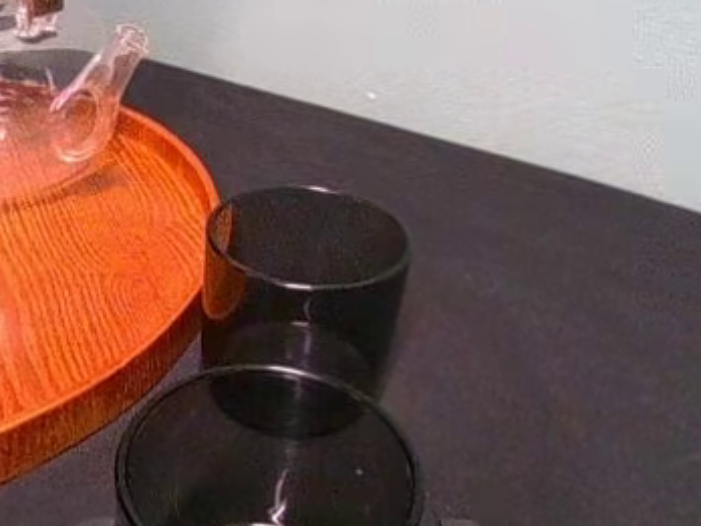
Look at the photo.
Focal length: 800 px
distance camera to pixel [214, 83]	0.54 m.
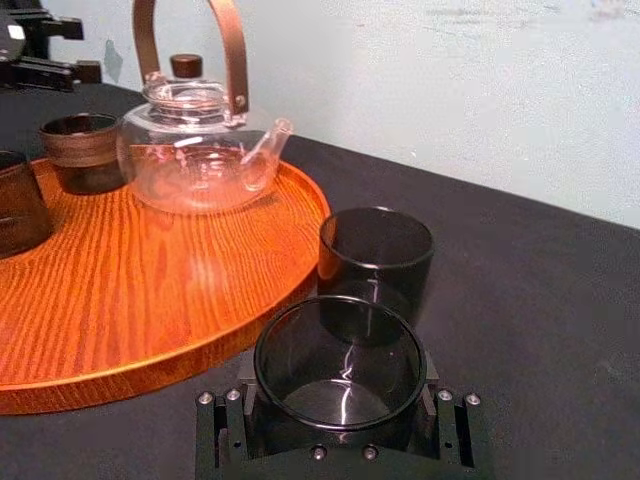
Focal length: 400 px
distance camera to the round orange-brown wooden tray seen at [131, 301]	0.25 m.
